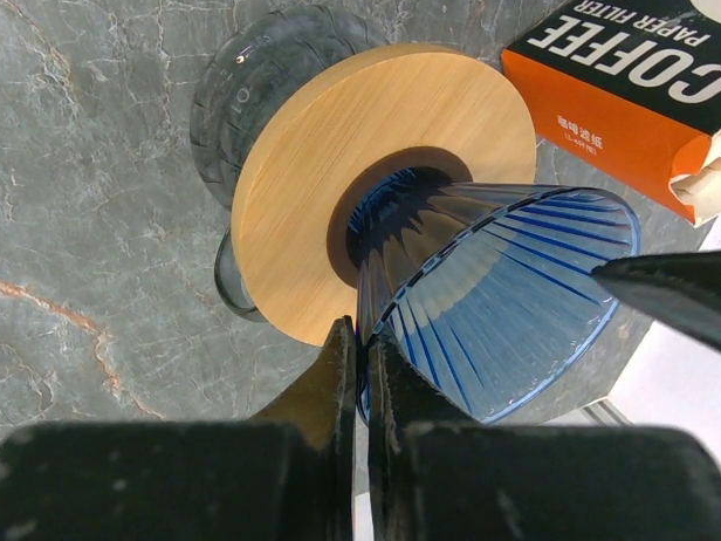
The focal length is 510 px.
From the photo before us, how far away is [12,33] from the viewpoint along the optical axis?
0.623ft

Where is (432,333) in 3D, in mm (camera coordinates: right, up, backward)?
(27, -23, -190)

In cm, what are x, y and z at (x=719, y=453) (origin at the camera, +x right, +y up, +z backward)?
(42.6, -21.7, -58.7)

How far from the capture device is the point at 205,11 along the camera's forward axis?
0.213m

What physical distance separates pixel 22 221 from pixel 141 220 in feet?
0.162

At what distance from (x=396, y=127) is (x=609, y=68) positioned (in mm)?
144

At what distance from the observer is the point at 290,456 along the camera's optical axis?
0.036 m

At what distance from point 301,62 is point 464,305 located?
0.457 feet

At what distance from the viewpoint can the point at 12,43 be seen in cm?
19.2

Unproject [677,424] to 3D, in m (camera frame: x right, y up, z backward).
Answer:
(0.402, -0.195, -0.629)

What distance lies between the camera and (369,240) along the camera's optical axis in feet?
0.556

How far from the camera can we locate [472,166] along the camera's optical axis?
0.182 meters

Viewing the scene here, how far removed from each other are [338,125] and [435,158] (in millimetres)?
40

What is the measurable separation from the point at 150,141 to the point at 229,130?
36 millimetres

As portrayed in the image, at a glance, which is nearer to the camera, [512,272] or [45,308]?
[512,272]

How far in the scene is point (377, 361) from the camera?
0.107m

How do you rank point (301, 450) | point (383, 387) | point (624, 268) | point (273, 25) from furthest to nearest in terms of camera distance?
point (273, 25), point (624, 268), point (383, 387), point (301, 450)

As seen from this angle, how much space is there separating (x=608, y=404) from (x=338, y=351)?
713 millimetres

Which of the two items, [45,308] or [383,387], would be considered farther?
[45,308]

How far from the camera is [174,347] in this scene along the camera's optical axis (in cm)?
31.0

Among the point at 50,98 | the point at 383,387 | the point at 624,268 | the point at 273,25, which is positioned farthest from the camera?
the point at 273,25

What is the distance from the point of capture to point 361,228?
0.581 feet

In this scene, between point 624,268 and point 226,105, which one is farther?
point 226,105
